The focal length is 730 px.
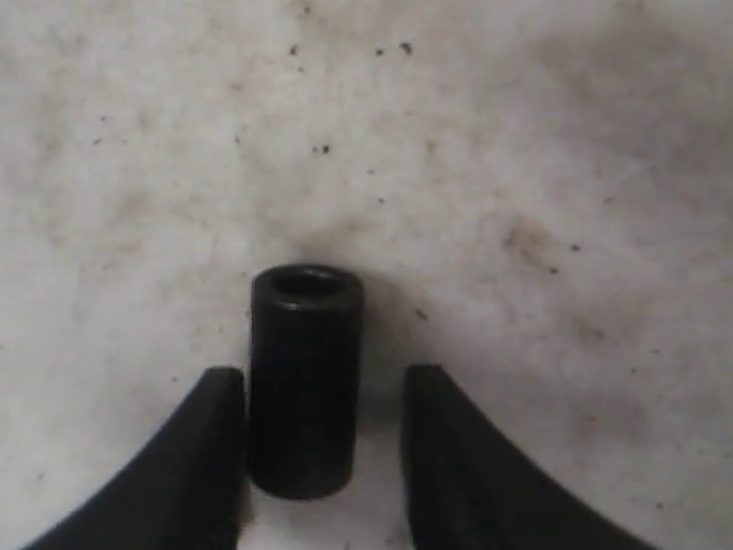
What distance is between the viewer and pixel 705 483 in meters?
0.130

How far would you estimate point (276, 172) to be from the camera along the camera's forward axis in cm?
11.7

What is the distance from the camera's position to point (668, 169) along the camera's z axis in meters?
0.111

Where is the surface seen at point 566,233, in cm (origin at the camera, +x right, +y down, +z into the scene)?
(3.1, -0.7, 11.6)

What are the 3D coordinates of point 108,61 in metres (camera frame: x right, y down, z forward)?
(-0.041, -0.034, 0.113)

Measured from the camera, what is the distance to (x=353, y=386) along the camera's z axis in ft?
0.380

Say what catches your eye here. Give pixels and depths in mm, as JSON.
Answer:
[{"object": "sleeve", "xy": [306, 339], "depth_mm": 107}]

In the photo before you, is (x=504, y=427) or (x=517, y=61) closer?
(x=517, y=61)

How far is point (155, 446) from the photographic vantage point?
9.0cm

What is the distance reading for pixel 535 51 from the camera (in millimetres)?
107

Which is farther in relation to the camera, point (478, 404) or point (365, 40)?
point (478, 404)

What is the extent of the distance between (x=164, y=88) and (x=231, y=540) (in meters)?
0.069

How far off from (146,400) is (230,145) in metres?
0.051

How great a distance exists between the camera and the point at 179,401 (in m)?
0.134

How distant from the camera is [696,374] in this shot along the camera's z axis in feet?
0.403

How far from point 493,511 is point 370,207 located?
5.4cm
